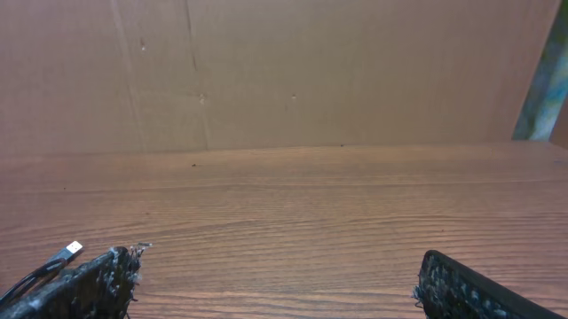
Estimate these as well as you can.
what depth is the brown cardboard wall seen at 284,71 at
Looks like 57.4cm.
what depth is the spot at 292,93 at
Looks like 59.2cm.
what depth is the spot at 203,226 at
Looks like 40.3cm.
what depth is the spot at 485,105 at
Looks like 59.1cm.
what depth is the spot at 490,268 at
Looks like 31.5cm.
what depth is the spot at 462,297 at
Looks like 7.4cm.
